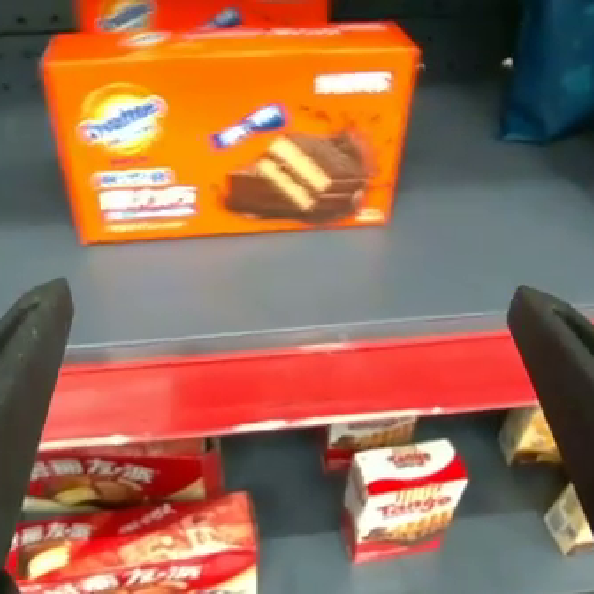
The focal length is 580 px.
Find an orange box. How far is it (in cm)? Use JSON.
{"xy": [230, 126], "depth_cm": 29.0}
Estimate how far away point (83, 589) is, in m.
0.51
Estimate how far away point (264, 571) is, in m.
0.59
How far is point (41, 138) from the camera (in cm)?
43.6
